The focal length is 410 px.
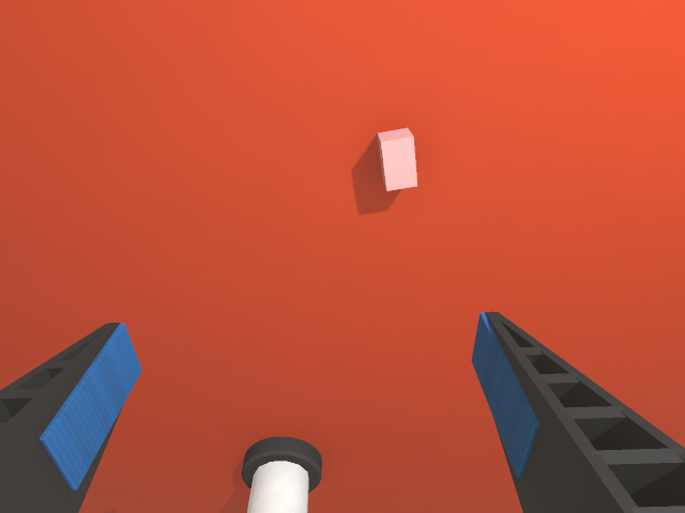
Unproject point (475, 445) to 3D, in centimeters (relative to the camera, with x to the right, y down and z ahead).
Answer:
(15.3, 21.6, 47.2)

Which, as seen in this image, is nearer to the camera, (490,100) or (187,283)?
(490,100)

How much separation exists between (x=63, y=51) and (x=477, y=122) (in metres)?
0.278

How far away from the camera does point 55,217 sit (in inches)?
12.62

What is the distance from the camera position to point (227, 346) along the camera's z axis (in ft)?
1.280

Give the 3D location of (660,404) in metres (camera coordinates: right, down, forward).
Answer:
(0.343, 0.160, 0.444)

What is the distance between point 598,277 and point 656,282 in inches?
2.12

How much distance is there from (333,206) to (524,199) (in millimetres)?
149

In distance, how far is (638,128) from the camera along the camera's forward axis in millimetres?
296

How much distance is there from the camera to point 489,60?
27.1cm

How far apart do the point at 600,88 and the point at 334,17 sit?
18.6 centimetres

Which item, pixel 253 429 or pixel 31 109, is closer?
pixel 31 109

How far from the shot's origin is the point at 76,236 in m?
0.329

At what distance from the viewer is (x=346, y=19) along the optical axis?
0.258 metres

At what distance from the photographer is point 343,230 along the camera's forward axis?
13.04 inches

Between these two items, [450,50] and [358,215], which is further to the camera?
[358,215]

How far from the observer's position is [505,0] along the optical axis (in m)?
0.255
